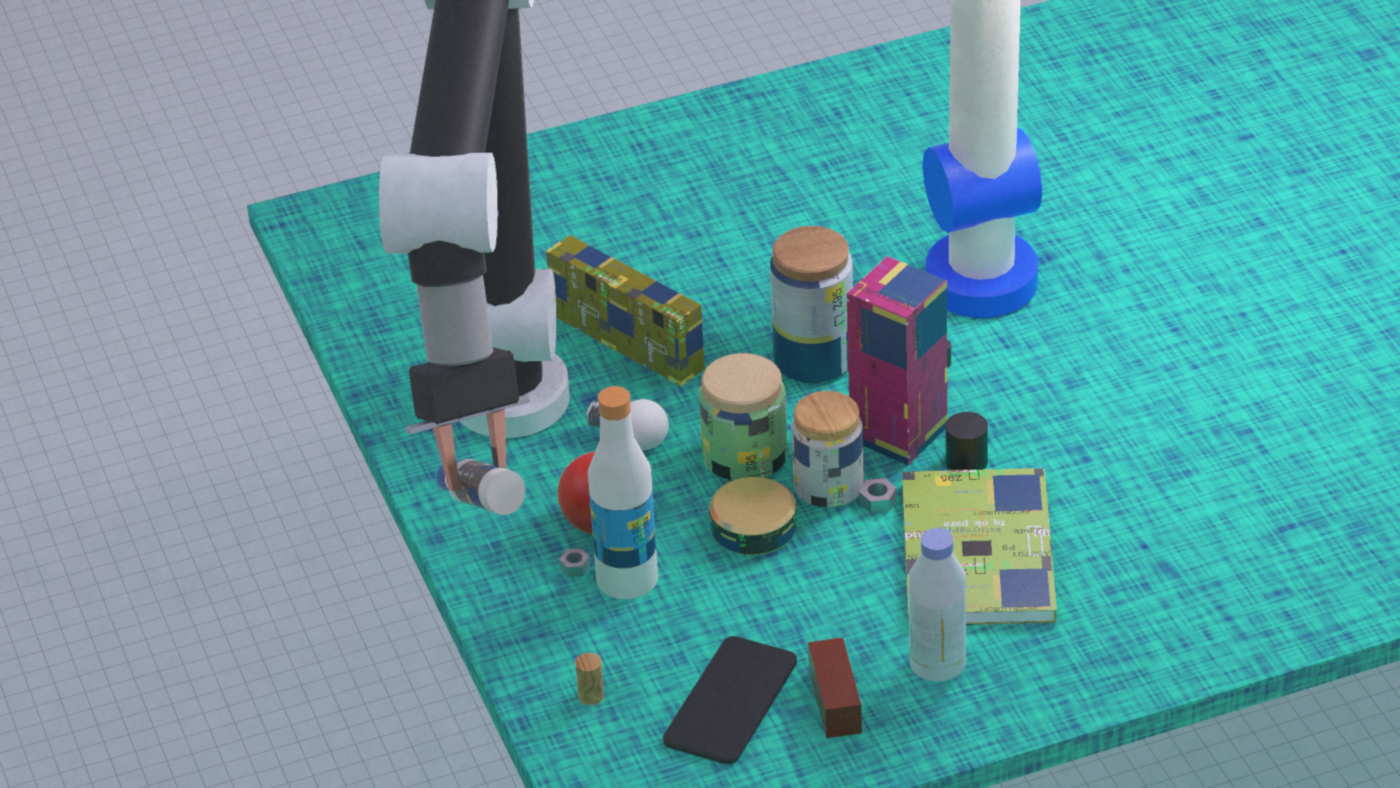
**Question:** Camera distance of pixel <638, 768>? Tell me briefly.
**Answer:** Maybe 12.3 ft.

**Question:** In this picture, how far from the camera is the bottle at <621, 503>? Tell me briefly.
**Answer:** About 12.6 ft.

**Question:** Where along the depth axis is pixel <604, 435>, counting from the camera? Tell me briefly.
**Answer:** Pixel <604, 435> sits about 12.5 ft away.

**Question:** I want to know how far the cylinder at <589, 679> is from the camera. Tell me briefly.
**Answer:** Close to 12.4 ft.

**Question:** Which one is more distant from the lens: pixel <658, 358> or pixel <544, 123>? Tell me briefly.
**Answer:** Pixel <544, 123> is more distant.

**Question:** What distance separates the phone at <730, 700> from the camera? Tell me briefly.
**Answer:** Roughly 12.4 ft from the viewpoint.

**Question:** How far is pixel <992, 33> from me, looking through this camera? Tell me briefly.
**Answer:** It's about 13.2 ft away.

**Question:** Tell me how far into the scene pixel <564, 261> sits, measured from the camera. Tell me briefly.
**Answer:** Pixel <564, 261> sits about 13.7 ft away.

